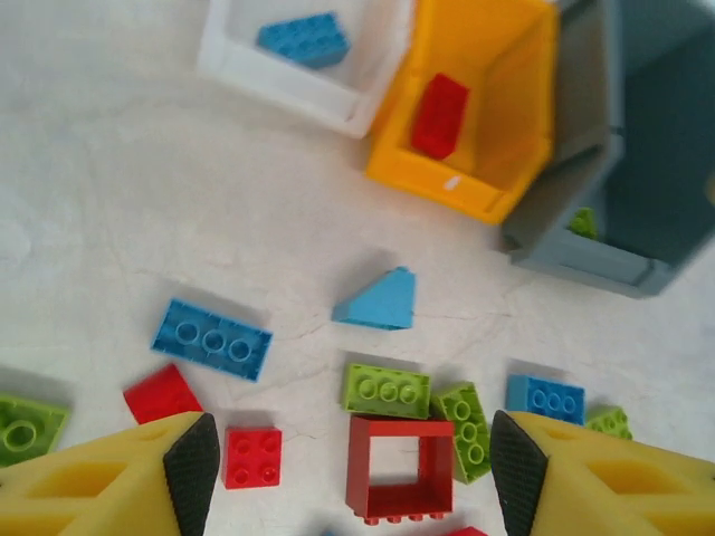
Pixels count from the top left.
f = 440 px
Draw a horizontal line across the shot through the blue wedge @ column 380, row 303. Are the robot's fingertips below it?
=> yes
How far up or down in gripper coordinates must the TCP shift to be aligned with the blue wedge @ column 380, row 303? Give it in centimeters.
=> 7.6 down
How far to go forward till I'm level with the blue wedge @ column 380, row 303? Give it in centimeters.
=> 18.4
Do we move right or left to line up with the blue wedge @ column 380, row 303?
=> right
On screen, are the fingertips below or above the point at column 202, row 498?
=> above
